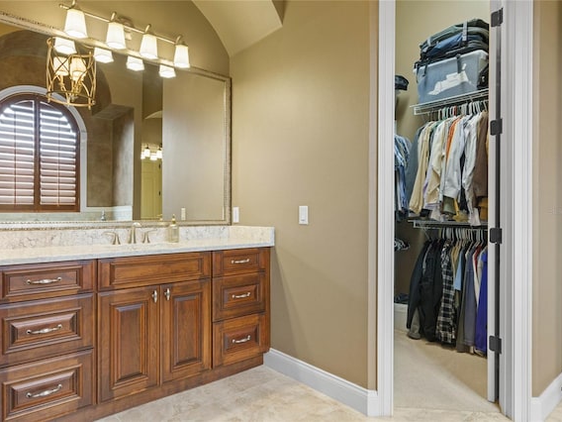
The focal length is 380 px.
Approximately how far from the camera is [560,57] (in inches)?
92.4

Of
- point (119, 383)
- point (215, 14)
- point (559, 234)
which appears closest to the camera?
point (119, 383)

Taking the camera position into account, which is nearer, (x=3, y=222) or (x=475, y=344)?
(x=3, y=222)

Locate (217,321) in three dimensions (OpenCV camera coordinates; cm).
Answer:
(-41, 70, 243)

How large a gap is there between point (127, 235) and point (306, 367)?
1451 millimetres

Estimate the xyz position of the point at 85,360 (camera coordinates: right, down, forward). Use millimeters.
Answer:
(-985, 750, 1897)

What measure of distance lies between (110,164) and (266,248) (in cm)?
119

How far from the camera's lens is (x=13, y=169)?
2.14m

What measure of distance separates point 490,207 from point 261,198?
1.44 meters

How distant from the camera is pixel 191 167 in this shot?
9.47 ft

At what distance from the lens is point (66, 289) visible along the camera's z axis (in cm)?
183

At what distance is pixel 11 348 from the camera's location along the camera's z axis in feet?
5.53

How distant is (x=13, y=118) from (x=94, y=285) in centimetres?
110

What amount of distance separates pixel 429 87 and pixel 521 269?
1.85 m

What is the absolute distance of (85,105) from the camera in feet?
7.83

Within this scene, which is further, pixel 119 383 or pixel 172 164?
pixel 172 164

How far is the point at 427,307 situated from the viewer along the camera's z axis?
129 inches

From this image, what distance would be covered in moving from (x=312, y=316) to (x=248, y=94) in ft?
5.50

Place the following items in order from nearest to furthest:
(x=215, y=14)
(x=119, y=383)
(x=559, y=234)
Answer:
(x=119, y=383) → (x=559, y=234) → (x=215, y=14)

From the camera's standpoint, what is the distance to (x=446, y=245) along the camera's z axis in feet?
10.8

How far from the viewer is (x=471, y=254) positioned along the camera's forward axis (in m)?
3.04

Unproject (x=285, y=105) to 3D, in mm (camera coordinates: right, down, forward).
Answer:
(28, -716, 2608)

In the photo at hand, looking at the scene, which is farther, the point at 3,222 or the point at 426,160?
the point at 426,160
